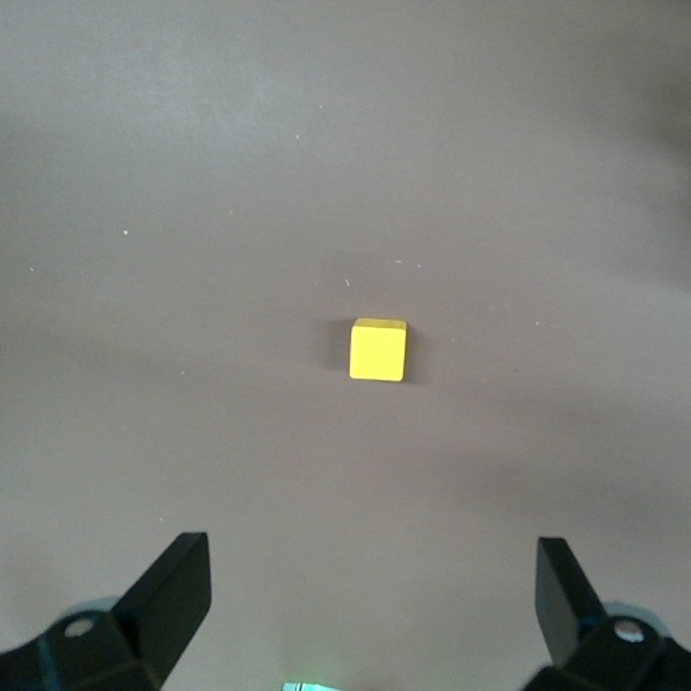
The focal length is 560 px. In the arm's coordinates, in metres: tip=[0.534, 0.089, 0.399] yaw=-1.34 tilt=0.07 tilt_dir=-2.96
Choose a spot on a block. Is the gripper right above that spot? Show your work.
Block: pixel (379, 350)
Spot straight below the gripper: (401, 339)
Offset right in the picture: about -0.020 m
Offset up in the picture: about -0.010 m
Picture right, in the arm's axes = (cos(yaw), sin(yaw)) = (cos(-1.34), sin(-1.34)) = (0.229, -0.973)
Picture up, in the arm's axes = (-sin(yaw), cos(yaw)) = (0.973, 0.229)
Move = offset right * picture right + offset up * picture up = -0.020 * (0.229, -0.973) + (-0.010) * (0.973, 0.229) = (-0.014, 0.017) m
Goal = tip + move = (0.534, 0.089) + (-0.014, 0.017) = (0.520, 0.106) m
Length of the move = sqrt((-0.014)^2 + 0.017^2) = 0.022 m
Lined up (within 0.02 m)? 0.022 >= 0.02, so no
